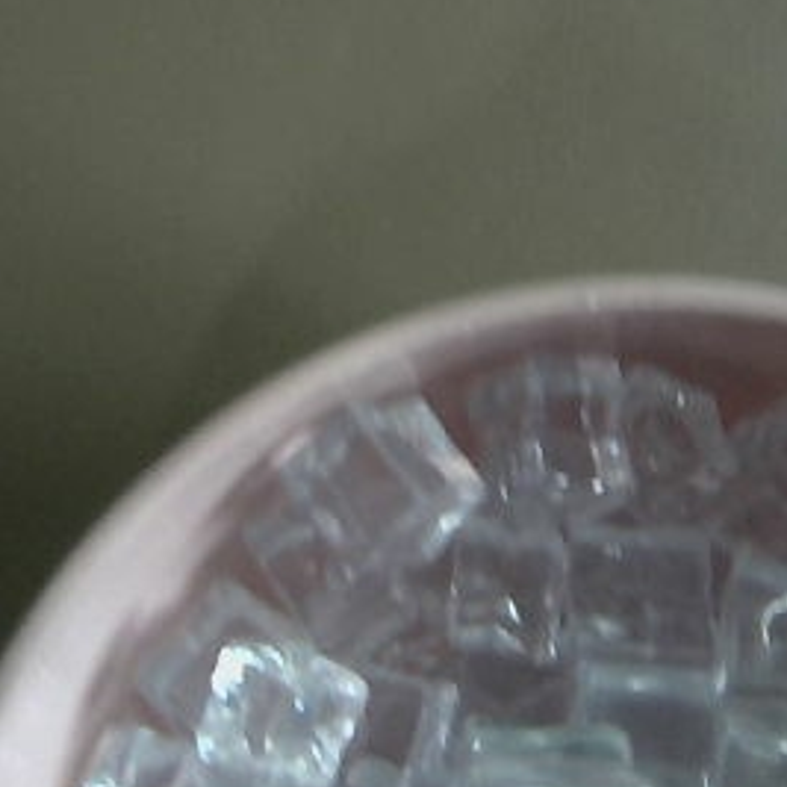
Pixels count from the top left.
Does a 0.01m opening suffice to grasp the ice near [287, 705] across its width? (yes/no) No
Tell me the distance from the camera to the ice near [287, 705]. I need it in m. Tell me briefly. The camera is separated from the ice near [287, 705] by 0.22m.
